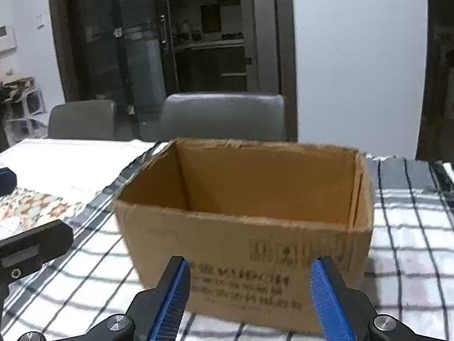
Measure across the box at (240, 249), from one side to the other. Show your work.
Real span ≈ 20.1 cm
Edges: (235, 320), (250, 142)
Span in the image = √((250 - 235)² + (320 - 142)²) = 179 px
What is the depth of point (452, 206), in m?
0.46
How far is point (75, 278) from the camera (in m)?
0.38
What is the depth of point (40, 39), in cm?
163.8
